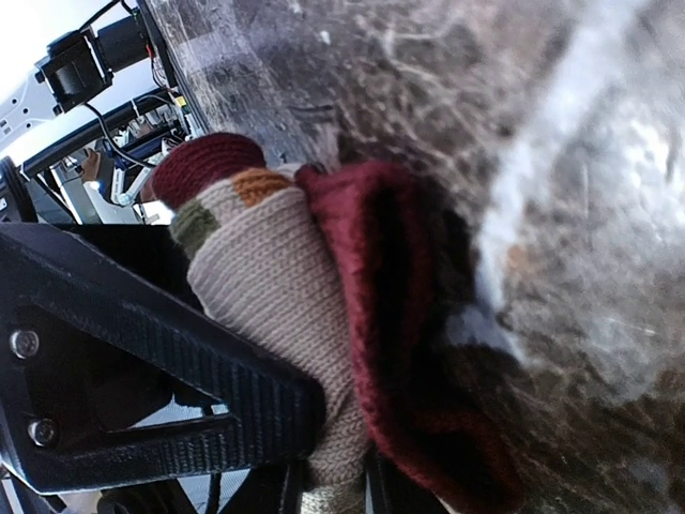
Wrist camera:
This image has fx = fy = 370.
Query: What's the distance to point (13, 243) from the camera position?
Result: 5.5 cm.
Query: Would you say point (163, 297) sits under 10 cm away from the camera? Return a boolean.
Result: True
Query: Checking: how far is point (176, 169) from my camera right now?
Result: 6.9 cm.
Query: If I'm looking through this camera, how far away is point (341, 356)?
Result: 6.3 cm.
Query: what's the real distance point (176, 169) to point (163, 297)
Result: 2.6 cm.
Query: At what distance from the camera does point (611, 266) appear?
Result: 2.3 cm.
